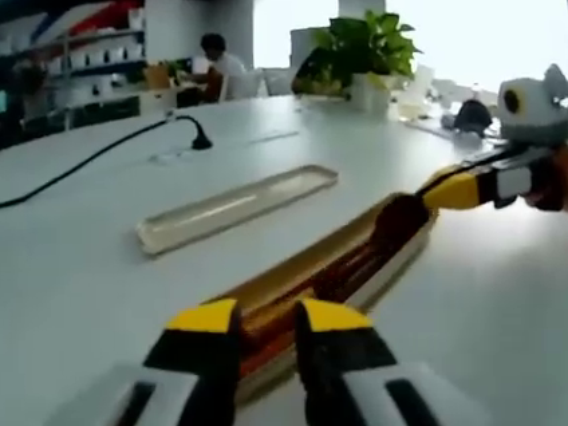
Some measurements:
From this vantage point, how far off is point <409, 109>? Reply in plain English.
Estimated at 0.739 m.
Which is closer to the camera if you compare point <255, 206> and point <433, 268>? Reply in plain English.
Point <433, 268> is closest.
What distance separates point <322, 91> from the camera? Reply in plain English.
Maybe 1.018 m.
For this image, is point <394, 28> less than 0.5 m away from the camera? Return a boolean.
False
